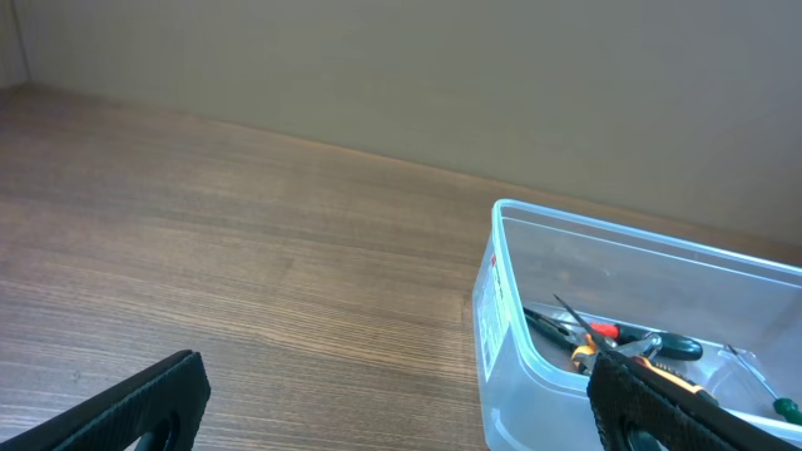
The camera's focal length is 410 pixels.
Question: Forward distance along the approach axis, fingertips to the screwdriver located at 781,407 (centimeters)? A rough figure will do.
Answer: Approx. 16 cm.

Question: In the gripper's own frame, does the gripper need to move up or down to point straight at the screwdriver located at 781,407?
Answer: Go down.

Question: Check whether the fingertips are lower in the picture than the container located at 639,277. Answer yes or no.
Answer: Yes.

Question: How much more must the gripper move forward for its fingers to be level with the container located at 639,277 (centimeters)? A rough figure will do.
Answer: I'd say 23 cm.

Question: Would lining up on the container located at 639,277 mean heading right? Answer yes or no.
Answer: Yes.

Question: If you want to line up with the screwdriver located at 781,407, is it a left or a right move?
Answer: That's right.

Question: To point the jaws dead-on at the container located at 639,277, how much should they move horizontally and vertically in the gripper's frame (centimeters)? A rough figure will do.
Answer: Move the gripper 21 cm right and 13 cm down.

